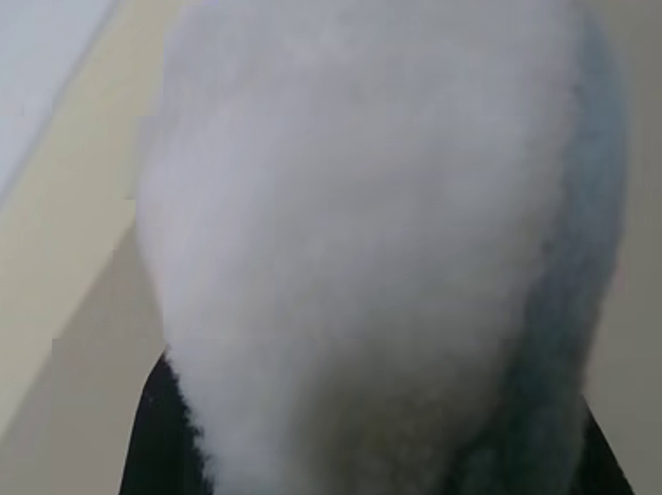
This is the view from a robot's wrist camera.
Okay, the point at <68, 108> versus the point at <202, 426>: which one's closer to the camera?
The point at <202, 426>.
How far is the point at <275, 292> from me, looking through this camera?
6 centimetres.
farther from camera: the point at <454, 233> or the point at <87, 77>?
The point at <87, 77>.
